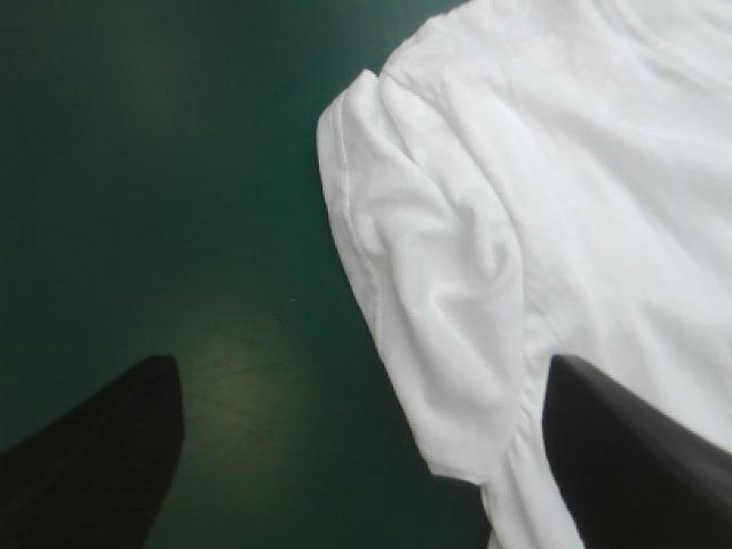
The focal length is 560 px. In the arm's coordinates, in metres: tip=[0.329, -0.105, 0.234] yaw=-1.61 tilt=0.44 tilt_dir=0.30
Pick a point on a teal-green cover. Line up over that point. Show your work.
Teal-green cover: pixel (127, 137)
Where the gripper would land: (409, 333)
Gap right in the picture ≈ -0.150 m
Gap up in the picture ≈ 0.101 m
Picture right, in the arm's axes = (cos(yaw), sin(yaw)) = (cos(-1.61), sin(-1.61)) = (-0.039, -0.999)
Picture up, in the arm's axes = (-sin(yaw), cos(yaw)) = (0.999, -0.039)
Move = gap right × picture right + gap up × picture up = -0.150 × (-0.039, -0.999) + 0.101 × (0.999, -0.039) = (0.107, 0.146) m
Goal = tip + move = (0.329, -0.105) + (0.107, 0.146) = (0.436, 0.041) m
Distance to move = √(0.107² + 0.146²) = 0.181 m
Already lined up (within 0.02 m)? 0.181 ≥ 0.02, so no
